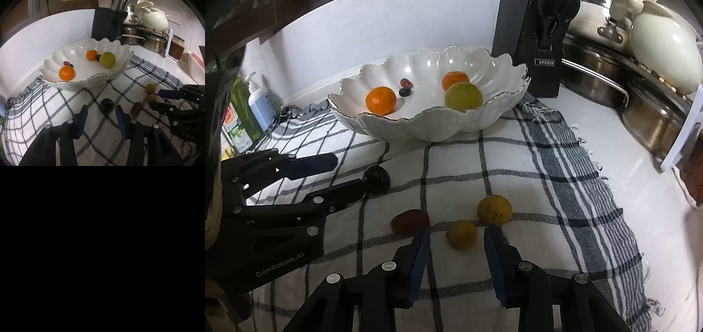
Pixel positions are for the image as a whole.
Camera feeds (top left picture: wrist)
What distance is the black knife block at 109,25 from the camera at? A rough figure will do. Along the camera's viewing axis, the black knife block at 109,25 is 0.24 meters out.
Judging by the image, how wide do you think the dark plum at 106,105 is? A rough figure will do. The width across the dark plum at 106,105 works out to 0.03 meters.
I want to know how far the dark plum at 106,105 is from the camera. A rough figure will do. From the lens, the dark plum at 106,105 is about 0.14 meters away.
